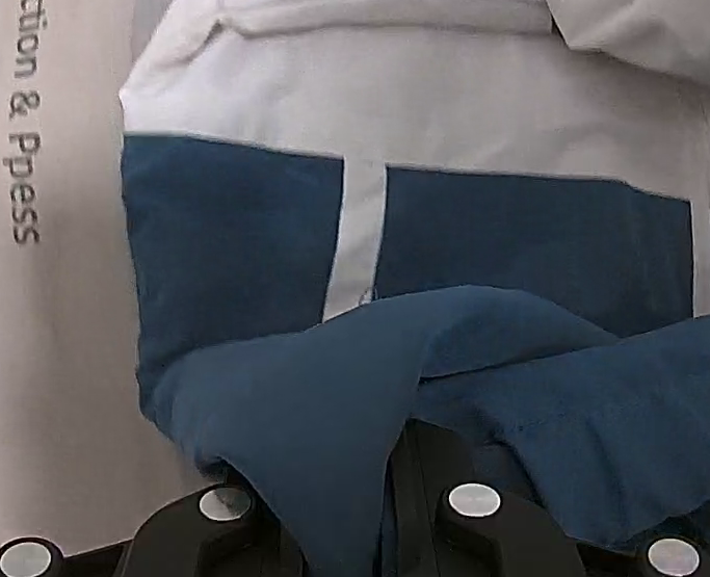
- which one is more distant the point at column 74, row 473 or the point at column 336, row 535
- The point at column 74, row 473
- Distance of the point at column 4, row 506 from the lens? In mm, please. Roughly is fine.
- Approximately 237mm
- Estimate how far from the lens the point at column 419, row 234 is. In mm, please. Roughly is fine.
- Approximately 255mm
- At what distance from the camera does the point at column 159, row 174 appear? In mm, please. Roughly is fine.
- Approximately 231mm
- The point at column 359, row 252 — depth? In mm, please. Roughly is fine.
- Approximately 250mm
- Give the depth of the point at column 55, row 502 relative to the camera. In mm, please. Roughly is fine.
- Approximately 241mm
